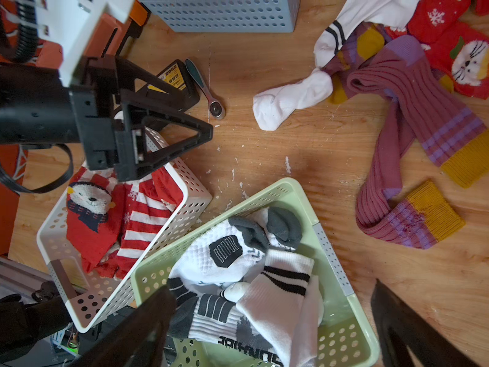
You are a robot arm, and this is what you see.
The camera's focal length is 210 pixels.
> Is `depth(the black-striped white sock at (270, 303)) - depth(the teal handle)` negative or positive?
negative
> With a depth crop keeping only points closer than some threshold, which of the black-striped white sock at (270, 303) or the teal handle could be kept while the other is removed?
the black-striped white sock
> Which side of the gripper, from the camera's view, would a correct description put the teal handle on, right or left?
left
> If this photo were printed on thin paper and viewed through the back against a light, would the teal handle appear to the left or right of the black-striped white sock at (270, 303)?
right
> Would a line sliding down from the top of the photo reach the black-striped white sock at (270, 303) before the teal handle?
no
